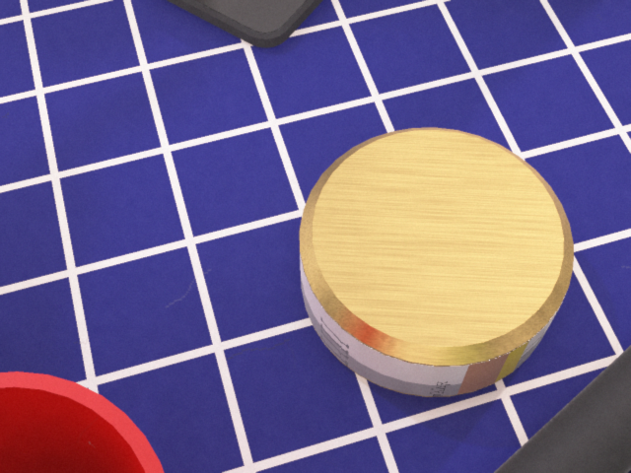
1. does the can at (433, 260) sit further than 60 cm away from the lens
no
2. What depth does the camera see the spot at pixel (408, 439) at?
26.6 cm
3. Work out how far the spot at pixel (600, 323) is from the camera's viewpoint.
28.5 cm
